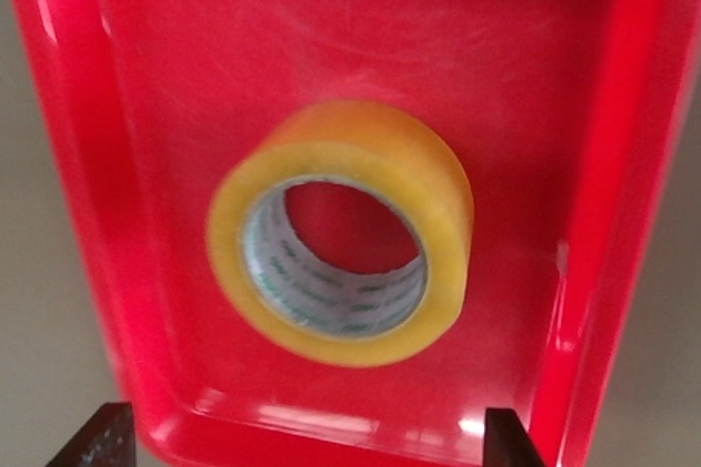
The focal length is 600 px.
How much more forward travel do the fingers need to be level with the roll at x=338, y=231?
Still 14.4 centimetres.
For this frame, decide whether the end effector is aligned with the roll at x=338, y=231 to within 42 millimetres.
yes
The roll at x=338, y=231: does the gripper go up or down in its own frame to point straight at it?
Shift up.
